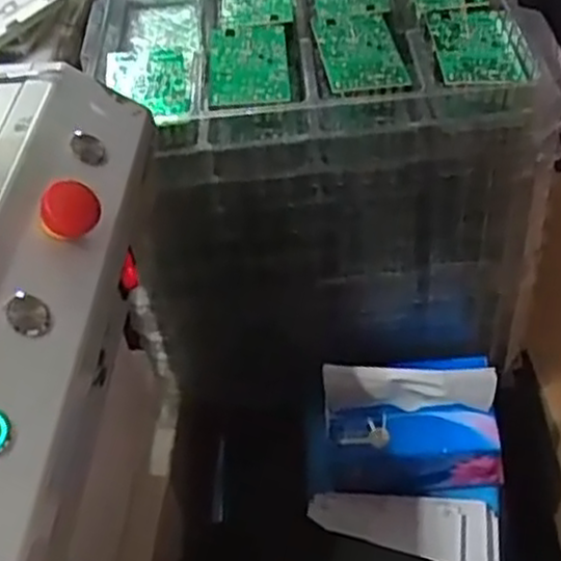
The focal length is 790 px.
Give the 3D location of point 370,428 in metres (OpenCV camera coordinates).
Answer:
(0.079, 0.129, 0.702)

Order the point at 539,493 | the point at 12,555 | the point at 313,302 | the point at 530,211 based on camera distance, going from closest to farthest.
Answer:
1. the point at 12,555
2. the point at 530,211
3. the point at 313,302
4. the point at 539,493

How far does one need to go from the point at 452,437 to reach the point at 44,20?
538 millimetres

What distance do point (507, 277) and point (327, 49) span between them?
0.855 feet

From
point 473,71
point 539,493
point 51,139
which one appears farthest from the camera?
point 539,493

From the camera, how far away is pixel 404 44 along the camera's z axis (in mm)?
600

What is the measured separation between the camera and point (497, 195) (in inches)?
24.21

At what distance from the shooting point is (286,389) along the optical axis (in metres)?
0.784

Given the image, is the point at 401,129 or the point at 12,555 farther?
the point at 401,129

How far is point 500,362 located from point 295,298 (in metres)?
0.220

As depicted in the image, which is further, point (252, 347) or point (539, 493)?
point (539, 493)

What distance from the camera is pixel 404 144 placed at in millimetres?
570

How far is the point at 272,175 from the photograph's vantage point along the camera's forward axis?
591 millimetres

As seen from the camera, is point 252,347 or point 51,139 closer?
point 51,139

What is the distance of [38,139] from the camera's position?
42.9 cm

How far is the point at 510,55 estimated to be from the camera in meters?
0.568

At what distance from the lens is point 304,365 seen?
75.0 cm

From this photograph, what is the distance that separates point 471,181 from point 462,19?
130mm

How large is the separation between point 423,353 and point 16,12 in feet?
1.613

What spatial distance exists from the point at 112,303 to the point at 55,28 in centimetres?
40.6

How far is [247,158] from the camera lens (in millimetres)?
581

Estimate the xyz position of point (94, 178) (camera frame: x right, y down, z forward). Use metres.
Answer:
(-0.102, -0.056, 0.434)

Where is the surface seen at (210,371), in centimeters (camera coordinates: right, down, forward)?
(-6.7, 8.7, 77.6)
